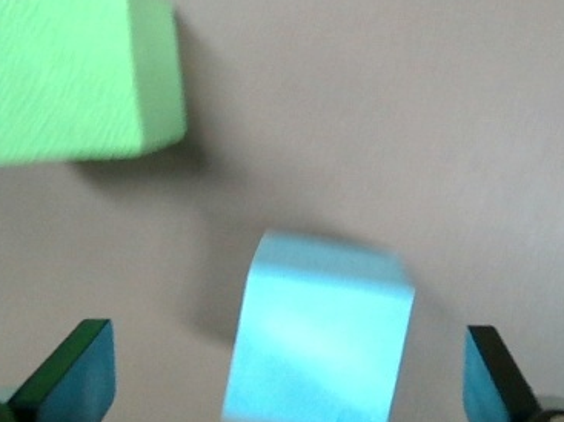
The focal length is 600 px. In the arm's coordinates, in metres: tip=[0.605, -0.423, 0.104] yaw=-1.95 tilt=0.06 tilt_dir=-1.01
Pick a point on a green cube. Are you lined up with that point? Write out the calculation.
Green cube: at (69, 72)
Spot straight below the gripper: (294, 295)
Gap right in the picture ~ -0.078 m
Gap up in the picture ~ 0.082 m
Picture right, in the arm's axes = (cos(yaw), sin(yaw)) = (cos(-1.95), sin(-1.95)) = (-0.370, -0.929)
Picture up, in the arm's axes = (-sin(yaw), cos(yaw)) = (0.929, -0.370)
Move = gap right * picture right + gap up * picture up = -0.078 * (-0.370, -0.929) + 0.082 * (0.929, -0.370) = (0.105, 0.042) m
Goal = tip + move = (0.605, -0.423) + (0.105, 0.042) = (0.710, -0.381) m
Length of the move = sqrt(0.105**2 + 0.042**2) = 0.113 m
Lined up (within 0.02 m)? 0.113 >= 0.02, so no
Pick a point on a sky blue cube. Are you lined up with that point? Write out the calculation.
Sky blue cube: at (318, 338)
Spot straight below the gripper: (294, 295)
Gap right in the picture ~ 0.009 m
Gap up in the picture ~ -0.016 m
Picture right, in the arm's axes = (cos(yaw), sin(yaw)) = (cos(-1.95), sin(-1.95)) = (-0.370, -0.929)
Picture up, in the arm's axes = (-sin(yaw), cos(yaw)) = (0.929, -0.370)
Move = gap right * picture right + gap up * picture up = 0.009 * (-0.370, -0.929) + (-0.016) * (0.929, -0.370) = (-0.018, -0.002) m
Goal = tip + move = (0.605, -0.423) + (-0.018, -0.002) = (0.587, -0.425) m
Length of the move = sqrt((-0.018)**2 + (-0.002)**2) = 0.018 m
Lined up (within 0.02 m)? 0.018 < 0.02, so yes
